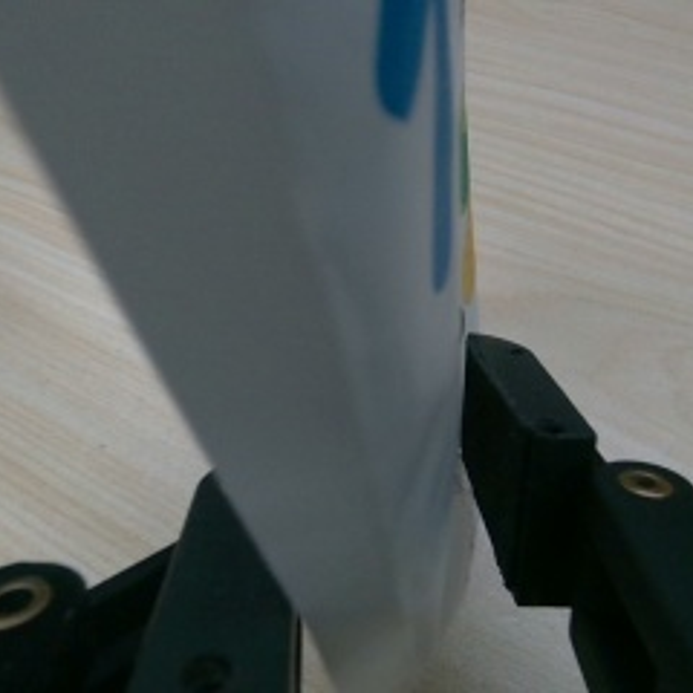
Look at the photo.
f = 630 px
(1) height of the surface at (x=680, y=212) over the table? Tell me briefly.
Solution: Its height is 0.000m.
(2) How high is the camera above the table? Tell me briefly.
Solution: The camera is at 0.136m.
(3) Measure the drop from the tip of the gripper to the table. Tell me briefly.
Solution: I'd estimate 0.042m.
